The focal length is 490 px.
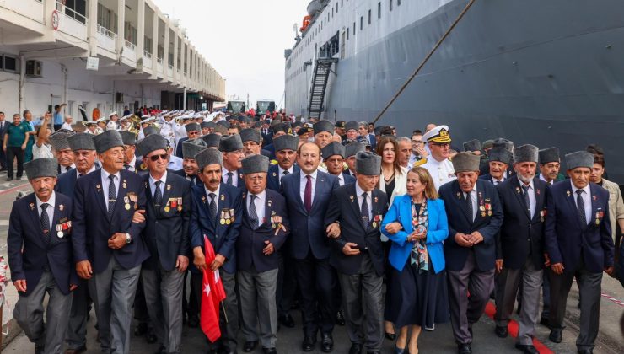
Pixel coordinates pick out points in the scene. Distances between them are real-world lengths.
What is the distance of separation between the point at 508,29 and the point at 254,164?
7540mm

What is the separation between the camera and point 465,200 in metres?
4.74

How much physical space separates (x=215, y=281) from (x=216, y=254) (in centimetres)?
25

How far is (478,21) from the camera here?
10977 mm

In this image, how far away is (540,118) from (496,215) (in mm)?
4928

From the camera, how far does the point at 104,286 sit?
4.39 m

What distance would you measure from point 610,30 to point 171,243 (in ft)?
22.8

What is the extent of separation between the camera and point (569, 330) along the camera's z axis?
17.0 ft

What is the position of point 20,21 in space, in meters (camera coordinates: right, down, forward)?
(-7.88, -4.21, 13.37)

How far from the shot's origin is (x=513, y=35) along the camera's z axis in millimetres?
9766

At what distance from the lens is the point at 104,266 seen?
14.2 feet

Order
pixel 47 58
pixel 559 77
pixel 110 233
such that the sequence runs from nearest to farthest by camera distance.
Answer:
pixel 110 233 < pixel 559 77 < pixel 47 58

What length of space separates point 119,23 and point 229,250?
23222 millimetres

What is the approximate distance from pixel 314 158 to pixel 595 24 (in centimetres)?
550

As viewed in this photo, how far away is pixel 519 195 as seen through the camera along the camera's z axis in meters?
4.93

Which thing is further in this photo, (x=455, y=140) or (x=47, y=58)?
(x=47, y=58)

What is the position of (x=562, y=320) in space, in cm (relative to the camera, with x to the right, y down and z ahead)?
(250, 144, 494)

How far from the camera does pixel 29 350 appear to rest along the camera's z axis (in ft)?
15.1

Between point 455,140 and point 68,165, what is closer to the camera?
point 68,165

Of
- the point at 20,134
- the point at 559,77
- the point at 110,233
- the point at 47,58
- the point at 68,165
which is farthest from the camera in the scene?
the point at 47,58

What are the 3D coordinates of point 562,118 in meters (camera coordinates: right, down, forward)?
(4.23, -0.99, 8.36)

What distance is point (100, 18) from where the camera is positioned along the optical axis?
26.3 metres

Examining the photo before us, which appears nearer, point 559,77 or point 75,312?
point 75,312
